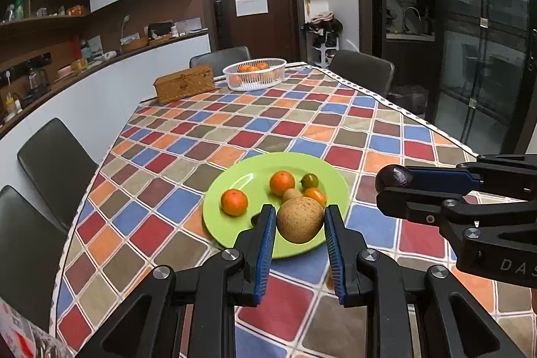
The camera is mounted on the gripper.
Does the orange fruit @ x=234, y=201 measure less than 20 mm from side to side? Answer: No.
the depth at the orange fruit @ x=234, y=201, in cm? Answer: Approximately 31.3 cm.
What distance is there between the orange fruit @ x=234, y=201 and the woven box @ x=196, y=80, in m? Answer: Approximately 0.727 m.
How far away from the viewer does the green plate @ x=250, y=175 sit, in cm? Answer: Approximately 39.6 cm.
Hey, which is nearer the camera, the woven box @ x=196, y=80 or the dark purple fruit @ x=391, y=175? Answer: The dark purple fruit.
